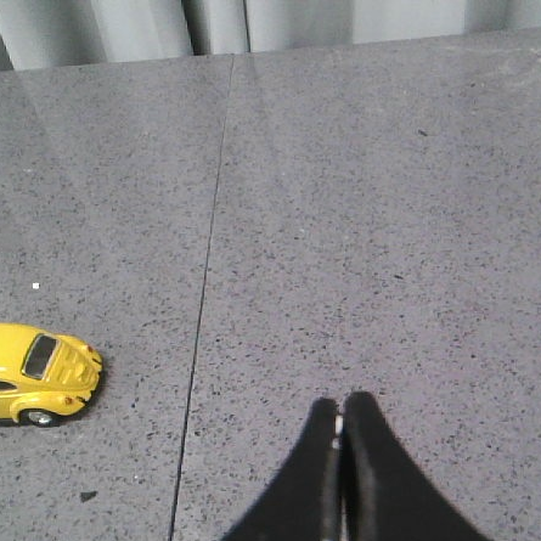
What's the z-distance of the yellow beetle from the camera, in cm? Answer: 29.6cm
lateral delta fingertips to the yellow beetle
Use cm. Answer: 15.8cm to the left
